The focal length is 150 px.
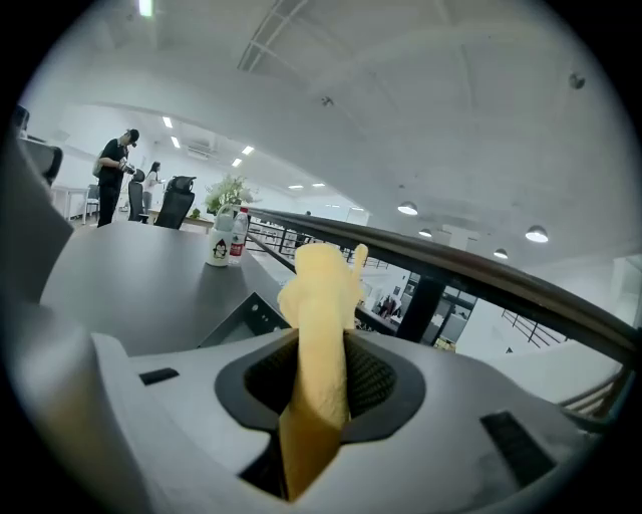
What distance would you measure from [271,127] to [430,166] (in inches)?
139.83

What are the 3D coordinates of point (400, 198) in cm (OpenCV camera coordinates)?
(273.3, -185.9, 473.8)

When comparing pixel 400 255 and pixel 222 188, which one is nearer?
pixel 400 255

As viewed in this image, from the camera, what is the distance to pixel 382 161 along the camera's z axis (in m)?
3.393

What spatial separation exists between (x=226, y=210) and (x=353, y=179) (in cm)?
381.9

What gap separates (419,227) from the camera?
5175 mm

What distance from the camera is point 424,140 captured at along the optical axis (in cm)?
225.4

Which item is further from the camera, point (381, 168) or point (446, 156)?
point (381, 168)

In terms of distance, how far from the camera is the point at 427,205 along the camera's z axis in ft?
14.491

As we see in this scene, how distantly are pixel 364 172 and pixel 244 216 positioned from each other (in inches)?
154.71

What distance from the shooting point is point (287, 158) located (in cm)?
276.5

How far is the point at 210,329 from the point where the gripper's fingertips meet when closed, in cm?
24.0

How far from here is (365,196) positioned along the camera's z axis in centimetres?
421.3

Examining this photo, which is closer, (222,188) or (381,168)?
(222,188)

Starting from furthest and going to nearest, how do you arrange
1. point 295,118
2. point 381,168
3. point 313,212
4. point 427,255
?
point 313,212 > point 381,168 > point 295,118 > point 427,255

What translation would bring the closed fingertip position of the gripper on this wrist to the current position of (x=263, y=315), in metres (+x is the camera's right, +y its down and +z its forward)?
(-0.061, 0.021, 0.056)

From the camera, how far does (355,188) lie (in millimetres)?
3895

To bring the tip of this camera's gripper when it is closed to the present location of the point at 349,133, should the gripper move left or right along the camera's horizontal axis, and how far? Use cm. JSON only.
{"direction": "right", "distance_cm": 61.6}

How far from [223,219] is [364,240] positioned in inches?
18.27

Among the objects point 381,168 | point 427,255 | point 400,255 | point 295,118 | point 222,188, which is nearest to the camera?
point 427,255

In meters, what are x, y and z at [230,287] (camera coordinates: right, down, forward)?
(-0.259, 0.101, 0.384)

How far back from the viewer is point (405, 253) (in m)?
0.318

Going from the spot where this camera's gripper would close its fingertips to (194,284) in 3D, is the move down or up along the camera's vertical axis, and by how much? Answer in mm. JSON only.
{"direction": "down", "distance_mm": 33}

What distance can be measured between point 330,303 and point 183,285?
16.13 inches

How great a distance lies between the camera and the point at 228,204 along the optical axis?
474 mm

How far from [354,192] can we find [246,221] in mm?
3942

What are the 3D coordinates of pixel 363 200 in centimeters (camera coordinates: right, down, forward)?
(124.9, -154.3, 430.3)
